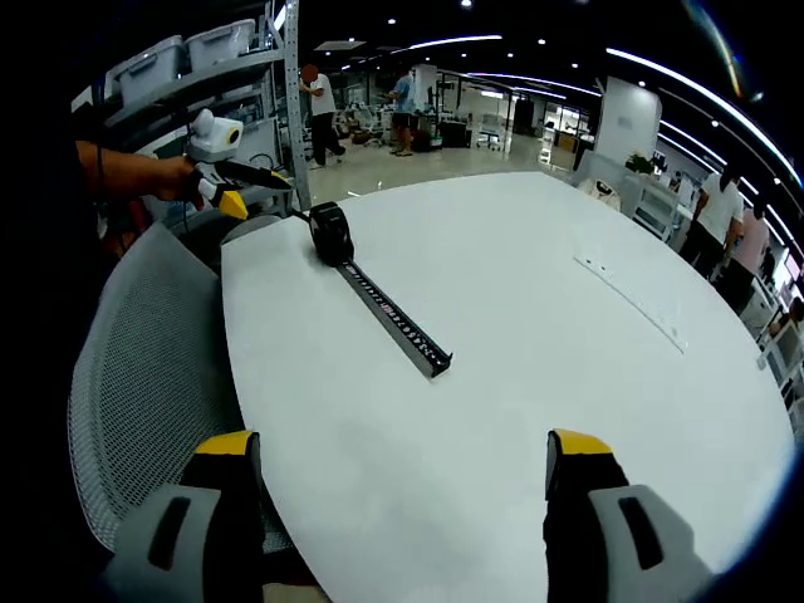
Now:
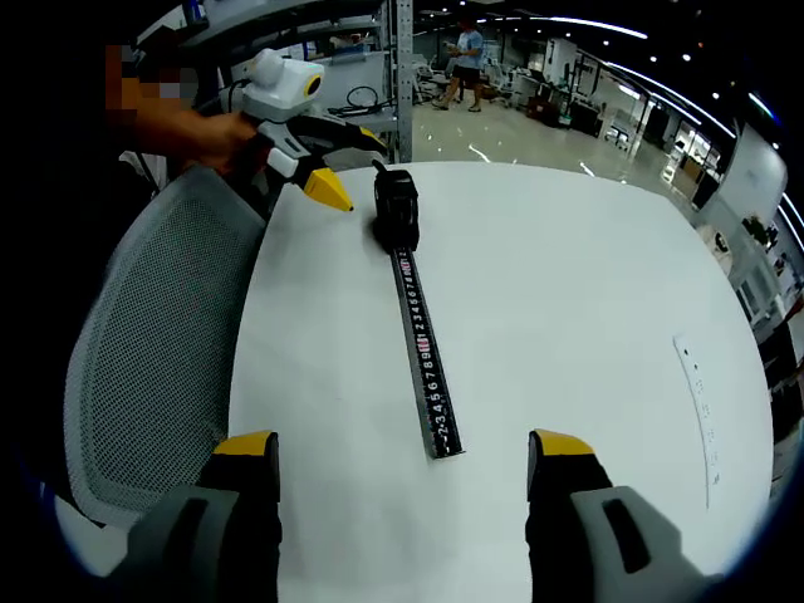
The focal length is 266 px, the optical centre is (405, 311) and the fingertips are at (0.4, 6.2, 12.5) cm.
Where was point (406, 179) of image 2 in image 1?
[333, 206]
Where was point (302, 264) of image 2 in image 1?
[265, 290]
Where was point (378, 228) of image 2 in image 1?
[320, 248]
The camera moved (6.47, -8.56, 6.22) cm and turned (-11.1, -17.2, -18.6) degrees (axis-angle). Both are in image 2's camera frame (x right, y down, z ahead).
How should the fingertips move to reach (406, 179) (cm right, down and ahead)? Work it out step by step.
In image 1: (333, 206)
Lens distortion: small
Corrected for the turn = (333, 206) rotated by (11.1, 17.2, 18.6) degrees = (459, 137)
Shift in x = 459 - 406 = 53 px
Pixels from centre = 459 - 405 = 54 px
Depth = (focal length * move right - pixels from centre * move ahead) / shift = (266 * 6.47 - 54 * 6.22) / 53 = (1721.02 - 335.88) / 53 = 1385.14 / 53 = 26.1 cm
Right of the camera ≈ 0.1 cm
Down from the camera ≈ -14.3 cm
From the fingertips = (right, down, depth) - fingertips = (0.1, -14.3, 26.1) - (0.4, 6.2, 12.5) = (-0.3, -20.5, 13.6) cm
Would closing now pinch that exact spot? no
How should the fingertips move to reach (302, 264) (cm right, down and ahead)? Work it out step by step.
In image 1: (265, 290)
Lens distortion: too large to triangulate
Depth by eye ≈ 31.3 cm
Right of the camera ≈ -13.0 cm
Down from the camera ≈ -5.9 cm
From the fingertips = (right, down, depth) - fingertips = (-13.0, -5.9, 31.3) - (0.4, 6.2, 12.5) = (-13.4, -12.1, 18.8) cm
Would closing now pinch that exact spot? no
